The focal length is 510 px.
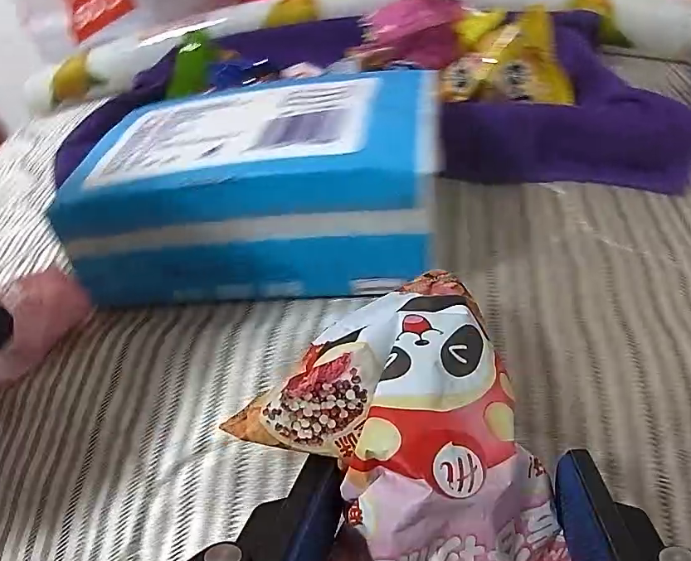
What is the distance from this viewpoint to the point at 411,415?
0.289 feet

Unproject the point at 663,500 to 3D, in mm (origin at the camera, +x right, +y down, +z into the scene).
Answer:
(87, 62, 113)

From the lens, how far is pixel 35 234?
11.50 inches

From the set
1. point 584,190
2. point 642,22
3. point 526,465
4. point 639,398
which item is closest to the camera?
point 526,465

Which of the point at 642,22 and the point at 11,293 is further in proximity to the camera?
the point at 642,22

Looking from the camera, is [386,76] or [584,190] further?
[584,190]

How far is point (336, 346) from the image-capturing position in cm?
10.2

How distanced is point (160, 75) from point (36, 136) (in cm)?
20.1

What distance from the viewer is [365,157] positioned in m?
0.157

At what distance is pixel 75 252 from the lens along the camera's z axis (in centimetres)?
19.4

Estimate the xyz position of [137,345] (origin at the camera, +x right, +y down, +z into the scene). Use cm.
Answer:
(-8.5, 2.4, 19.4)

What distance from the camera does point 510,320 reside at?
0.565 feet

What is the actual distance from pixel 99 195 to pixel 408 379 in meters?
0.147

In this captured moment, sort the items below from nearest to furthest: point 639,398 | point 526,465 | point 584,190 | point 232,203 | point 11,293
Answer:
point 526,465 → point 639,398 → point 232,203 → point 11,293 → point 584,190

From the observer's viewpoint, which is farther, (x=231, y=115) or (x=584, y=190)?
(x=584, y=190)

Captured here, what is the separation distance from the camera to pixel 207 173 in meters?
0.168

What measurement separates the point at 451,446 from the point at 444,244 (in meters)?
0.131

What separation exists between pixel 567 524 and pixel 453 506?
29 millimetres

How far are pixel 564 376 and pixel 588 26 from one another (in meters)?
0.306

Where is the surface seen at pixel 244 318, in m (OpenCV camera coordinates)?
(-0.039, 0.014, 0.194)

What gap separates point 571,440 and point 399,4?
0.285 meters

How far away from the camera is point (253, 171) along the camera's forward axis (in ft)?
0.537

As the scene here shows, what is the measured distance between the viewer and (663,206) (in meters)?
0.209
